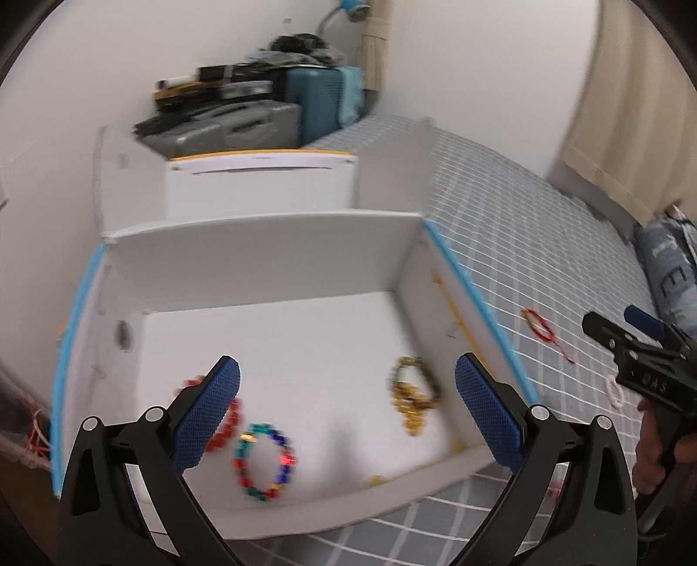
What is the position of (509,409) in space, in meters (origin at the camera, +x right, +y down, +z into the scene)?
(0.051, 0.039, 0.066)

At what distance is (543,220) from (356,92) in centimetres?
83.2

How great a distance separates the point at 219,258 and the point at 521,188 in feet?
3.29

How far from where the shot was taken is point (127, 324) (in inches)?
8.43

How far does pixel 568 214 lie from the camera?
2.454ft

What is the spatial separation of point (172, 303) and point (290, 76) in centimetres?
77.7

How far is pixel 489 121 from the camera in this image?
2.786 feet

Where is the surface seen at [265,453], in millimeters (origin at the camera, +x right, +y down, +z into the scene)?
(-73, 151, 200)

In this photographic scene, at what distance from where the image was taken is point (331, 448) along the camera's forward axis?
215mm

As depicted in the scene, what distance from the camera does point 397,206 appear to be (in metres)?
0.33

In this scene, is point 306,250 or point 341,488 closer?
point 341,488

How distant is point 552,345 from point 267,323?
1.415ft

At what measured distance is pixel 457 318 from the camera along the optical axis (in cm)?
23.4

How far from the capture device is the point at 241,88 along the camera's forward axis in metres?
0.55

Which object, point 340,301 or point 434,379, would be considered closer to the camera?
point 434,379

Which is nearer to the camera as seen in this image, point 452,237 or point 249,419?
point 249,419

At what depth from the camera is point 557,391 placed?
0.28 m

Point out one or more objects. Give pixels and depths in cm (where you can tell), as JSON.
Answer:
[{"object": "amber bead bracelet", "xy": [414, 392]}, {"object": "red bead bracelet", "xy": [227, 428]}, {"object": "white cardboard box", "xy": [270, 261], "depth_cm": 26.4}, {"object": "multicoloured bead bracelet", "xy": [264, 463]}]
